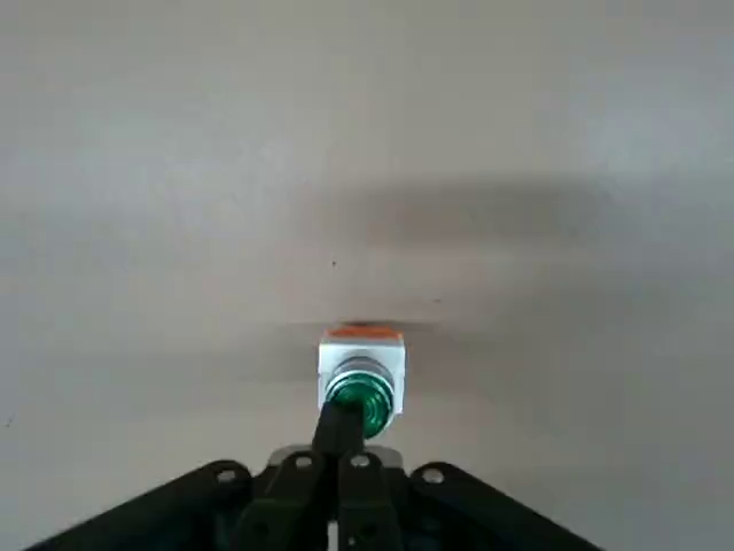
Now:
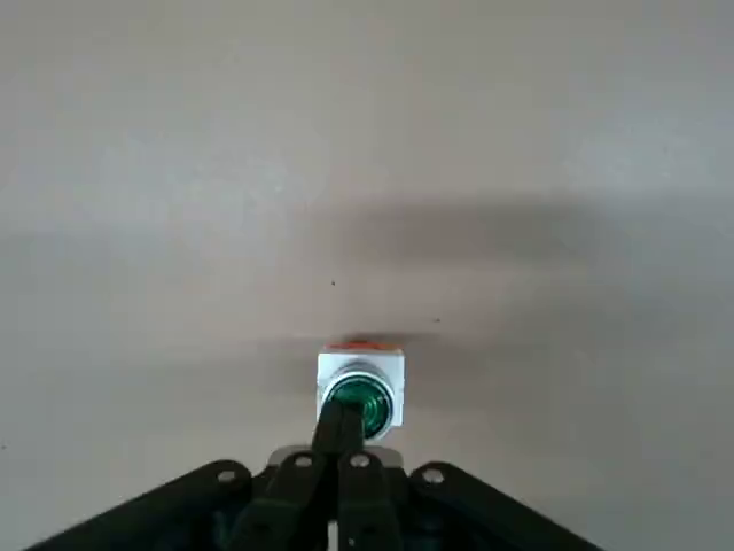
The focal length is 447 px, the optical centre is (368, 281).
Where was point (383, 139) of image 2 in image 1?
[383, 120]
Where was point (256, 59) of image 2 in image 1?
[251, 36]
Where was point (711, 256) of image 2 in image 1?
[713, 238]
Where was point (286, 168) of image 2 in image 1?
[283, 149]
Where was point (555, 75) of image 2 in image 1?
[558, 53]
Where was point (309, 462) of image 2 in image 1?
on the gripper
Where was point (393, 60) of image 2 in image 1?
[393, 37]
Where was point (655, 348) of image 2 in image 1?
[656, 331]
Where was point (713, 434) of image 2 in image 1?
[713, 416]
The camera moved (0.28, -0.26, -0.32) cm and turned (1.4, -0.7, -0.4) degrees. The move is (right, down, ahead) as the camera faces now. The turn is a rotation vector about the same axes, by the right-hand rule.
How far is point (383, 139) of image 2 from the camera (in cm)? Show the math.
In image 1: (383, 120)
Lens distortion: small
Corrected for the turn = (383, 120) rotated by (-1.4, 0.7, 0.4) degrees = (389, 132)
Disparity in y = 132 − 139 = -7 px, too small to triangulate
Depth by eye ≈ 21.6 cm
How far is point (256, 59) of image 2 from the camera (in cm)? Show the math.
In image 1: (251, 36)
Lens distortion: small
Corrected for the turn = (251, 36) rotated by (-1.4, 0.7, 0.4) degrees = (260, 50)
Disparity in y = 50 − 59 = -9 px, too small to triangulate
Depth by eye ≈ 21.1 cm
